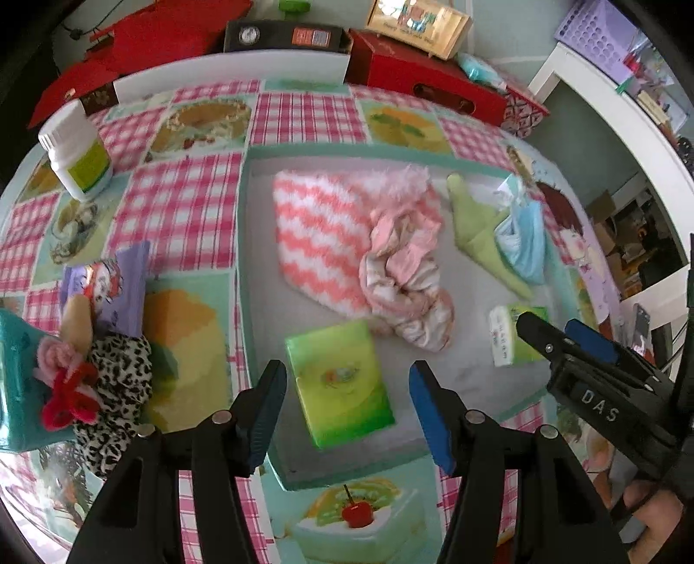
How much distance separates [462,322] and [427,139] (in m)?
0.23

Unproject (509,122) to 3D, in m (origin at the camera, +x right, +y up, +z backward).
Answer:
(0.424, 0.457, -0.480)

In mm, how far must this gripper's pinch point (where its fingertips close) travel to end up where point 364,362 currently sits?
12

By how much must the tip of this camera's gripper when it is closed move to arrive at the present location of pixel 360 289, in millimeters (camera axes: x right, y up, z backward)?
(9, 40, -25)

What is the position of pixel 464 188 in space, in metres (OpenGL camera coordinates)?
(0.122, 0.113, -0.237)

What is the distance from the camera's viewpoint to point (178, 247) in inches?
6.44

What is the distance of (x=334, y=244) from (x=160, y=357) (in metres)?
0.13

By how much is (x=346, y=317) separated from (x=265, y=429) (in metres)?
0.09

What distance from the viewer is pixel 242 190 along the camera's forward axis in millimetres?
163

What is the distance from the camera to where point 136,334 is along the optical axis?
120mm

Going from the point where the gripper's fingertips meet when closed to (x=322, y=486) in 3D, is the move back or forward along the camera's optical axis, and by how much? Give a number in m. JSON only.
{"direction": "back", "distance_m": 0.024}

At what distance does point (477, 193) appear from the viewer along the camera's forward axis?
250 millimetres

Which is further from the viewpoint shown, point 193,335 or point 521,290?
point 521,290

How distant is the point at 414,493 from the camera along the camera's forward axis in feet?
0.45

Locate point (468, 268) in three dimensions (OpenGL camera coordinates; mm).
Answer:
(104, 25, -207)

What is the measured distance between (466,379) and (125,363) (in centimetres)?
22.1

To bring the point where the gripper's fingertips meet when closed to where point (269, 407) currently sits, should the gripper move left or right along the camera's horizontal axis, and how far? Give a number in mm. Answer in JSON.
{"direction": "left", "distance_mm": 27}

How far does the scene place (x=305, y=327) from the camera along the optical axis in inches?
6.32

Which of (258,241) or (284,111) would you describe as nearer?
(258,241)

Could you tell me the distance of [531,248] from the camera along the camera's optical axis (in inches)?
7.82

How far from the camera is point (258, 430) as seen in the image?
0.07m

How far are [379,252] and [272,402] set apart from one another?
10.1 centimetres

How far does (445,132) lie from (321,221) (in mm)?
265

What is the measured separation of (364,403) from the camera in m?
0.13

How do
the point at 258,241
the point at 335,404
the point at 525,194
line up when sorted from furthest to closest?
1. the point at 525,194
2. the point at 258,241
3. the point at 335,404

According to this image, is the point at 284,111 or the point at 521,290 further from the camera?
the point at 284,111

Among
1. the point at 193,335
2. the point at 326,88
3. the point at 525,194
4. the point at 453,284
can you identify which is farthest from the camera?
the point at 326,88
